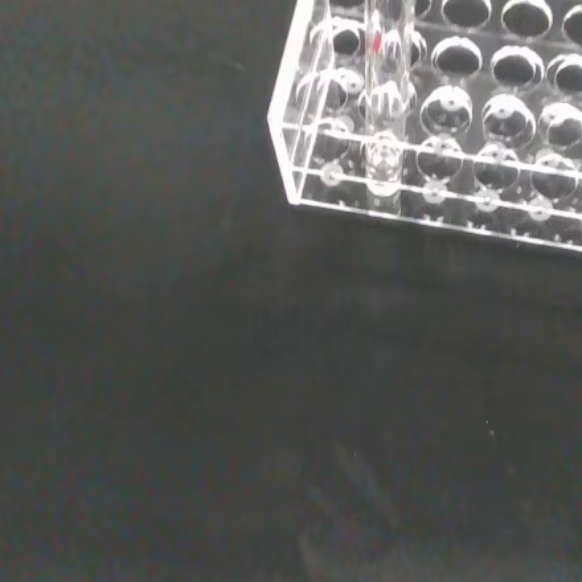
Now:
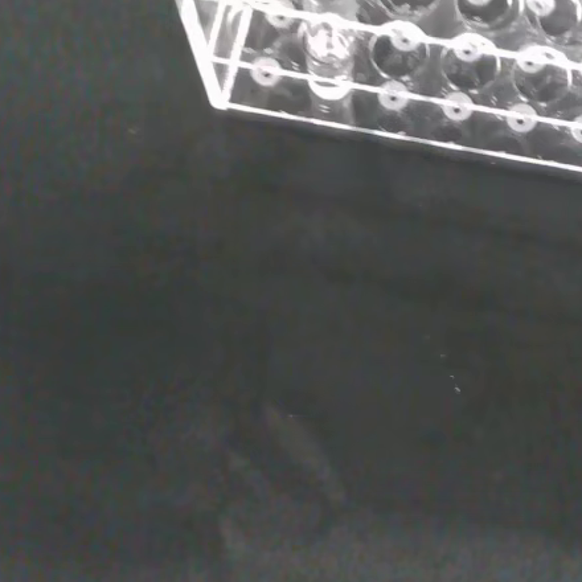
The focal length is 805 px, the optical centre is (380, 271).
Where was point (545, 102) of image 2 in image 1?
[558, 198]
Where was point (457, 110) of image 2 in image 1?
[486, 203]
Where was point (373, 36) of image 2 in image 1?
[419, 148]
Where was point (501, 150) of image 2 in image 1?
[524, 233]
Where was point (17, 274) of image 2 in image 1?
[135, 340]
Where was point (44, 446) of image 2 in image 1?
[156, 479]
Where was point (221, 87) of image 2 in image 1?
[297, 188]
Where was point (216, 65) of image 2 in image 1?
[294, 172]
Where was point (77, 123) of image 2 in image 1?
[181, 218]
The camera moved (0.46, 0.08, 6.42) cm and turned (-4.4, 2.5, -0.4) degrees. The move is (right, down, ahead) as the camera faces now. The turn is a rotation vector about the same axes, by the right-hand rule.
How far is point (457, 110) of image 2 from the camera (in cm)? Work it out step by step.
Same point in image 1: (486, 203)
Lens distortion: small
Without the rotation = (486, 203) rotated by (4.4, -2.5, 0.4) degrees = (452, 141)
Disparity in y = 141 − 110 = 31 px
Pixels from centre = 141 − 271 = -130 px
Depth = (focal length × move down − pixels from centre × move ahead) / disparity = (805 × 0.08 − (-130) × 6.42) / 31 = (64.4 − (-834.6)) / 31 = 899 / 31 = 29.0 cm
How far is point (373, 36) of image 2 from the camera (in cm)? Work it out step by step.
Same point in image 1: (419, 148)
Lens distortion: small
Without the rotation = (419, 148) rotated by (4.4, -2.5, 0.4) degrees = (385, 84)
Disparity in y = 84 − 36 = 48 px
Pixels from centre = 84 − 271 = -187 px
Depth = (focal length × move down − pixels from centre × move ahead) / disparity = (805 × 0.08 − (-187) × 6.42) / 48 = (64.4 − (-1200.54)) / 48 = 1264.94 / 48 = 26.4 cm
